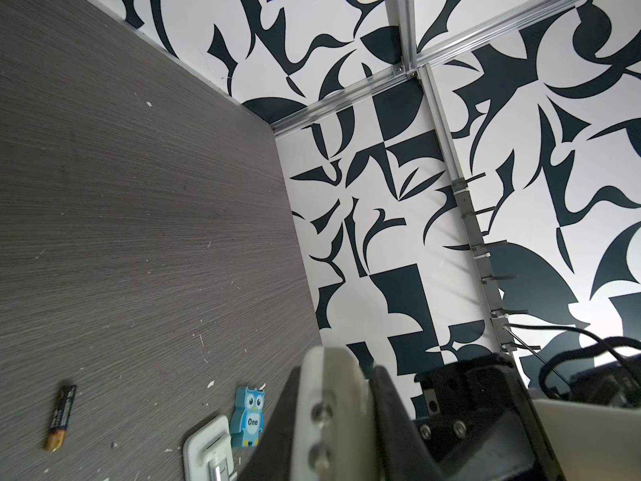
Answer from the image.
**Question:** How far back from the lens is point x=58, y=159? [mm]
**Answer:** The camera is 288mm from point x=58, y=159.

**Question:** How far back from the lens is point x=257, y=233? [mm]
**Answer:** The camera is 584mm from point x=257, y=233.

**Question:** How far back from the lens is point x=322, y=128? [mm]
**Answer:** The camera is 792mm from point x=322, y=128.

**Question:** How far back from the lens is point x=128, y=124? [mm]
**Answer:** The camera is 367mm from point x=128, y=124.

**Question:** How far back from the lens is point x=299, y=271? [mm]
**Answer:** The camera is 722mm from point x=299, y=271.

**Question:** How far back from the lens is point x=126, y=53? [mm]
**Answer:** The camera is 391mm from point x=126, y=53.

